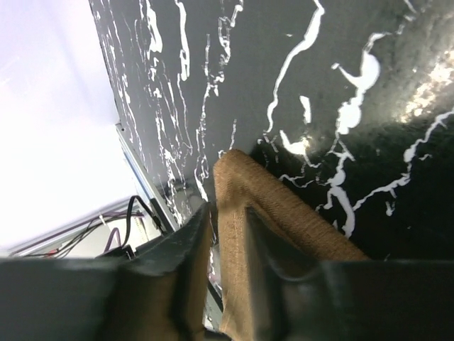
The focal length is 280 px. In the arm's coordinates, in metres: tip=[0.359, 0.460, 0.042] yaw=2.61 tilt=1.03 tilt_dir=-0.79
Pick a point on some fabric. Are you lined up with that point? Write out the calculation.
Fabric: at (243, 184)
Spot straight below the gripper: (239, 204)
Offset right in the picture ~ 0.001 m
Offset up in the picture ~ 0.014 m
Picture right, in the arm's axes = (cos(yaw), sin(yaw)) = (cos(2.61), sin(2.61)) = (-0.862, 0.507)
Picture up, in the arm's axes = (-sin(yaw), cos(yaw)) = (-0.507, -0.862)
Move = offset right * picture right + offset up * picture up = 0.001 * (-0.862, 0.507) + 0.014 * (-0.507, -0.862) = (-0.008, -0.012) m
Goal = tip + move = (0.359, 0.460) + (-0.008, -0.012) = (0.351, 0.448) m
Distance to move = sqrt((-0.008)**2 + (-0.012)**2) = 0.014 m
Lined up (within 0.02 m)? 0.014 < 0.02, so yes
